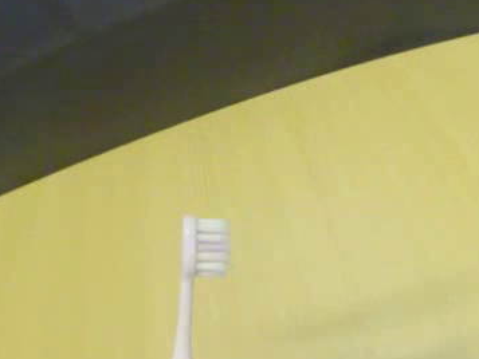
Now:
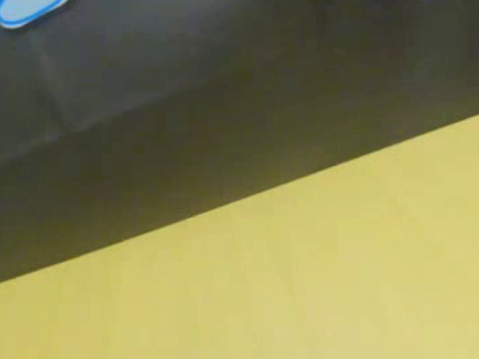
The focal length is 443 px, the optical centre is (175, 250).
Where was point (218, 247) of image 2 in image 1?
[245, 148]
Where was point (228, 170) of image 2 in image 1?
[252, 68]
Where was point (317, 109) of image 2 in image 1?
[345, 10]
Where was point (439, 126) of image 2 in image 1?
[469, 34]
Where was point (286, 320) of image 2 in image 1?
[317, 231]
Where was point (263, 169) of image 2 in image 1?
[288, 67]
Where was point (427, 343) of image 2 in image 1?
[449, 267]
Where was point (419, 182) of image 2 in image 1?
[448, 94]
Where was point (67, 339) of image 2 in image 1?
[101, 246]
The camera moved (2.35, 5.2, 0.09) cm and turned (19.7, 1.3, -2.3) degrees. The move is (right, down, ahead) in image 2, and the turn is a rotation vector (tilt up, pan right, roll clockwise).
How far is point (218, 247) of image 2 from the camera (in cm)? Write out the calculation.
Same point in image 1: (245, 148)
Lens distortion: too large to triangulate
Estimated depth ≈ 55.0 cm
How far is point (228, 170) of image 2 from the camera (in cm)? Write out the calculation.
Same point in image 1: (252, 68)
Lens distortion: too large to triangulate
Estimated depth ≈ 59.4 cm
